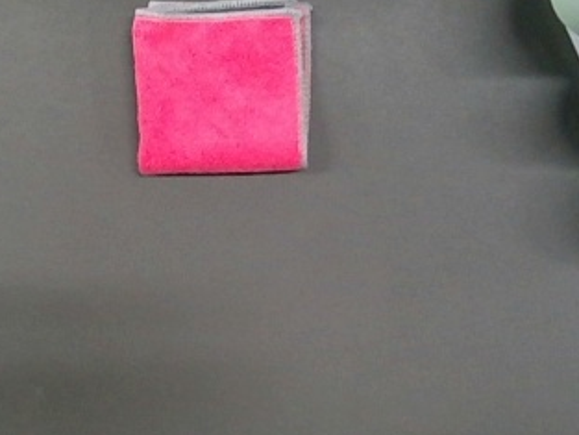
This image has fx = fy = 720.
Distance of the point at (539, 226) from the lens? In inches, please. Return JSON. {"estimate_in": 21.2}
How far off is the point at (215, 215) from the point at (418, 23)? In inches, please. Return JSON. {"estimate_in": 7.8}
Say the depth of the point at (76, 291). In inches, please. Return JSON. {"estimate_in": 21.0}
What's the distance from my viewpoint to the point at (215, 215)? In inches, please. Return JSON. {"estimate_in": 20.8}
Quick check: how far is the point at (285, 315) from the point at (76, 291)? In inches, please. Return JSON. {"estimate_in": 6.3}
